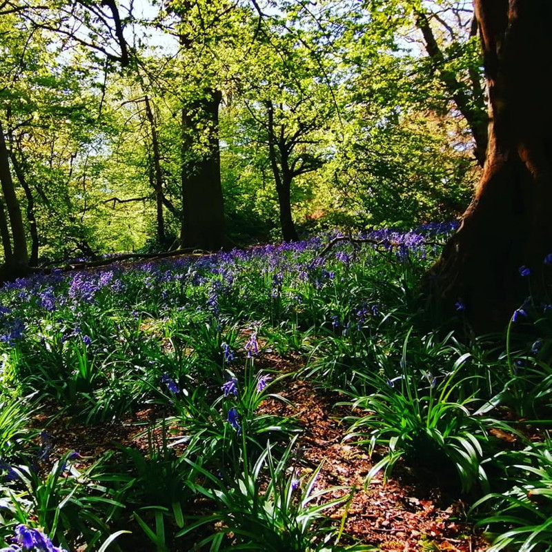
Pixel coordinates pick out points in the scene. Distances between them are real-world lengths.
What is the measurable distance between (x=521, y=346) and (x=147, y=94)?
7.64 metres

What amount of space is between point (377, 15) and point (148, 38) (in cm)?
400

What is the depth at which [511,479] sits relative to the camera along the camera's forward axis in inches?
71.2

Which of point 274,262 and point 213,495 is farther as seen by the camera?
point 274,262

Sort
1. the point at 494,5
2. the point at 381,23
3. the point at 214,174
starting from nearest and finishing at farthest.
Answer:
1. the point at 494,5
2. the point at 381,23
3. the point at 214,174

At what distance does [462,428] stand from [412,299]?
5.74 feet

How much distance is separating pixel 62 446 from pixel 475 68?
922 cm

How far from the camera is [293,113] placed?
12266 mm

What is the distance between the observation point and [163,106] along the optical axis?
9945 mm

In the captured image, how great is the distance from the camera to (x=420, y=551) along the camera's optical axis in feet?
5.48

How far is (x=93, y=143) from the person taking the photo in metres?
19.8

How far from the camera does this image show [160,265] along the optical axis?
8.80m

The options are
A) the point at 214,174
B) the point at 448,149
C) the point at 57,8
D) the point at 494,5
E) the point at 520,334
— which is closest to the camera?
the point at 520,334

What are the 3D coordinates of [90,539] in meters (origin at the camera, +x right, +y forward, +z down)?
(-0.80, 1.71, 1.14)

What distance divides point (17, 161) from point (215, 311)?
16821 mm

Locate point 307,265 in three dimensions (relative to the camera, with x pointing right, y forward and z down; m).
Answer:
(0.41, 5.11, -0.13)

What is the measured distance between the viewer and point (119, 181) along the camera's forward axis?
21.7 meters

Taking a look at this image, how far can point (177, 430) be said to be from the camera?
2596 millimetres

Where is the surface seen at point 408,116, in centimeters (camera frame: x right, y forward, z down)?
(393, 1170, -473)

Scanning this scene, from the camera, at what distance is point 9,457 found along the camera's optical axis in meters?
2.35

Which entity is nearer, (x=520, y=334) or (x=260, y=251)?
(x=520, y=334)

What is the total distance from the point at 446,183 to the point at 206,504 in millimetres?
9878

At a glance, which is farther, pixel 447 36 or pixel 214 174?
pixel 447 36
